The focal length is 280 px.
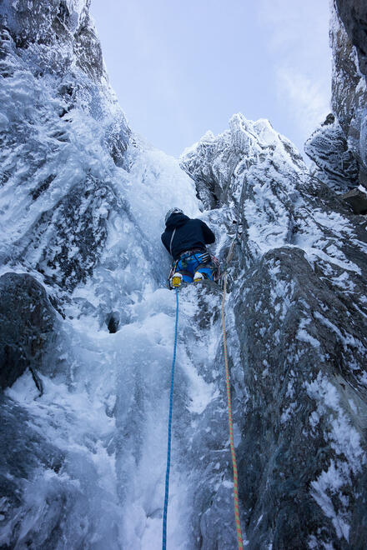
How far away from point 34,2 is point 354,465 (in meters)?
7.75

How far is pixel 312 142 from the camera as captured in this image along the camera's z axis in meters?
8.72

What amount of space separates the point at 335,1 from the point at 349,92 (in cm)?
184

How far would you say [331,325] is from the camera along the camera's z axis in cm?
195

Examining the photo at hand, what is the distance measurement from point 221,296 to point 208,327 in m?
0.52

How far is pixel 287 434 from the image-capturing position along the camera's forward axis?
5.42 feet

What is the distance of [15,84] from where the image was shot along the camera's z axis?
13.4 feet

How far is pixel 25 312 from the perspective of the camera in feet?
8.09

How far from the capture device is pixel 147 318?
3.47 m

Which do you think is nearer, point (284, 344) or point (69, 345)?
point (284, 344)

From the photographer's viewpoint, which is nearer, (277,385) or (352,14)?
(277,385)

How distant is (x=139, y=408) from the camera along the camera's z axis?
7.95 ft

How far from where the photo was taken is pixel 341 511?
4.12ft

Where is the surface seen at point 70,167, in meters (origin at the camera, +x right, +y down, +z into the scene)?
(-1.63, -1.56, 4.10)

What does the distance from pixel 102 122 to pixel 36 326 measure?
5.39 m

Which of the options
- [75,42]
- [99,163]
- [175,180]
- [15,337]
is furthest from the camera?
[175,180]

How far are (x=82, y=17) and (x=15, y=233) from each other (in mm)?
6687

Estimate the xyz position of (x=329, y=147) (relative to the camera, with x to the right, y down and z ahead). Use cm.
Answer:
(431, -377, 840)

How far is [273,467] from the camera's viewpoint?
1.60m

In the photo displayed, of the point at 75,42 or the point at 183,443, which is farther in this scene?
the point at 75,42

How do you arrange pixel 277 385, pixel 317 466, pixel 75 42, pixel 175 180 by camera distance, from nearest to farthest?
pixel 317 466
pixel 277 385
pixel 75 42
pixel 175 180

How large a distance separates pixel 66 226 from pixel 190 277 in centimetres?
206

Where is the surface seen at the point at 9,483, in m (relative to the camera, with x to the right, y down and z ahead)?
(-0.97, 1.16, 1.57)
